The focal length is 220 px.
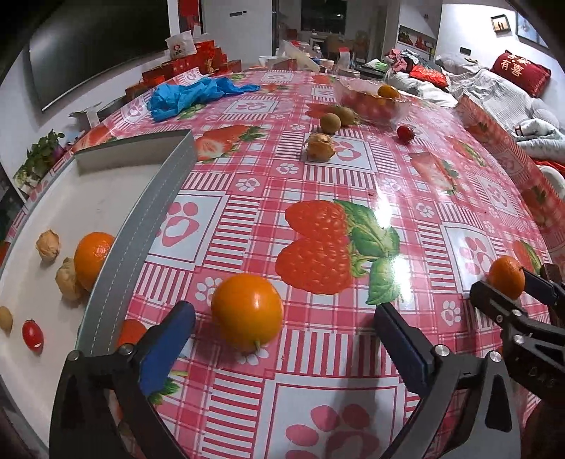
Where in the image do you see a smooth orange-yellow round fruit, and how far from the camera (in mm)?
(247,312), 85 mm

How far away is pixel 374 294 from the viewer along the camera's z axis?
12.1 centimetres

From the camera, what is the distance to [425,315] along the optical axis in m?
0.111

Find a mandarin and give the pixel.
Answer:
(92, 257)

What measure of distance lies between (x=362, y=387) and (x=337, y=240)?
0.310 feet

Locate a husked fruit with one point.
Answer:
[320, 146]

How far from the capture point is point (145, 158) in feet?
0.633

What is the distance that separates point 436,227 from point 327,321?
128mm

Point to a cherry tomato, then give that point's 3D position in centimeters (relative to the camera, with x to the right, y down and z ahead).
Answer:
(404, 133), at (16.2, -14.5, 23.4)

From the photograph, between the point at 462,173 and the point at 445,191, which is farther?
the point at 462,173

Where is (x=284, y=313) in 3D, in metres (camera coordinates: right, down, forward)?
(0.000, 0.040, 0.115)

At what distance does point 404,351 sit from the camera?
0.070 m

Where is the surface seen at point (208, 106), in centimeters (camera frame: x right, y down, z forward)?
(-13.1, -23.5, 30.9)

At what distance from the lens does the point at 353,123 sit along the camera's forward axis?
26.5cm

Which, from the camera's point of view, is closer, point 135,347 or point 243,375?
point 135,347

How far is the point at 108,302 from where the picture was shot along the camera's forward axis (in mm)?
92

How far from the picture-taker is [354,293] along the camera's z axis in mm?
122

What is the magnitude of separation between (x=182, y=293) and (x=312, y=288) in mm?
79

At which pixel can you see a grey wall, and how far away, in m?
(152,219), 0.138 m

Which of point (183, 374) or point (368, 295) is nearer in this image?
point (183, 374)

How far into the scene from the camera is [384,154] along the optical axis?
216 millimetres

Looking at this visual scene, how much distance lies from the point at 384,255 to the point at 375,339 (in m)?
0.058
